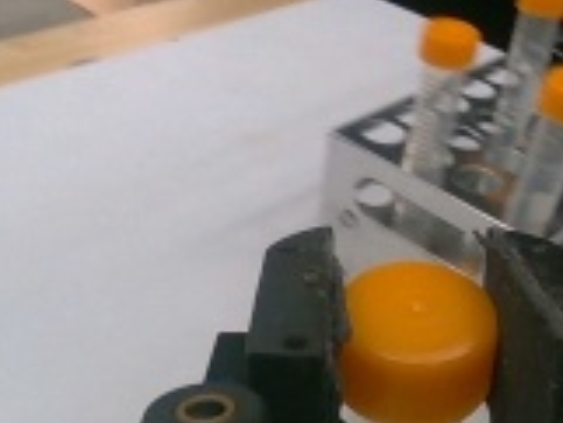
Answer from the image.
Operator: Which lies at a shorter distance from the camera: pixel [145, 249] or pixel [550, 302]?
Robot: Pixel [550, 302]
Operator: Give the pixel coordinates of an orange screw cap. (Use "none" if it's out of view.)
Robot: [421, 340]
